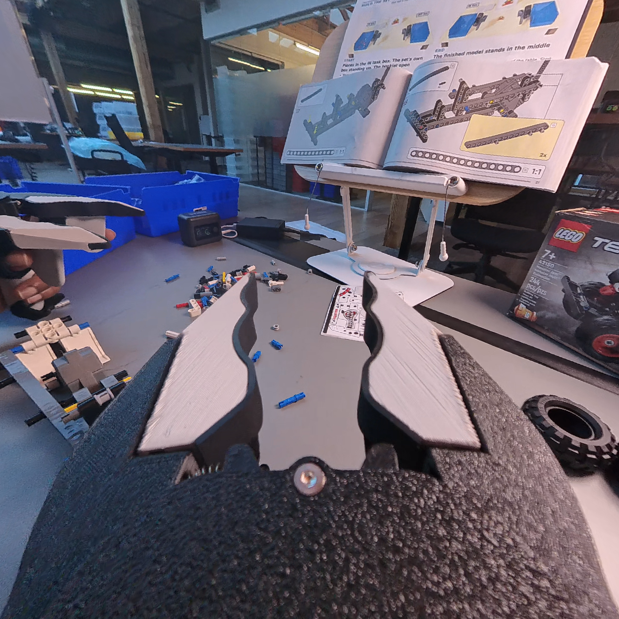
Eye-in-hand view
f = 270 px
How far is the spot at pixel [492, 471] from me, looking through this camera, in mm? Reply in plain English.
The camera sees the spot at pixel [492, 471] at a depth of 57mm.

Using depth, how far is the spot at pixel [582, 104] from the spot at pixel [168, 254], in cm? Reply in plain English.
The actual distance between the spot at pixel [582, 104] and the spot at pixel [168, 254] is close to 60.1cm.

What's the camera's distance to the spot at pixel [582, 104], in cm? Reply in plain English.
From where the picture was taken, the spot at pixel [582, 104] is about 26.5cm away.

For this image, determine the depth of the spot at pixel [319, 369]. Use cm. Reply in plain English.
The z-distance from the camera to the spot at pixel [319, 369] is 27.6cm.

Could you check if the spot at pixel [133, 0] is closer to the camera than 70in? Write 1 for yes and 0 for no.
0

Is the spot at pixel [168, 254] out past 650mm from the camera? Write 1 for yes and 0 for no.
0

